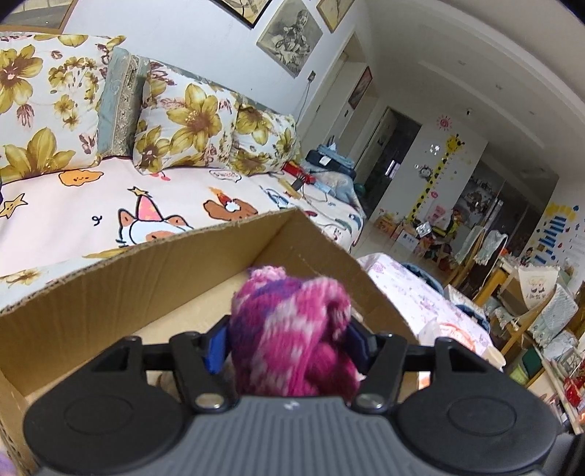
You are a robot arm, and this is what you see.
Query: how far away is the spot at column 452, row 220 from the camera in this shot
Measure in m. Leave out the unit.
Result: 3.48
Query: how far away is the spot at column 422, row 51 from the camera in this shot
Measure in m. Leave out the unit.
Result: 1.98
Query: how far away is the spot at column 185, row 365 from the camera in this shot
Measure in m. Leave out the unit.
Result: 0.08
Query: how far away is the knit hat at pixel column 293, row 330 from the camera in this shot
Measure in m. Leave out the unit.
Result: 0.10
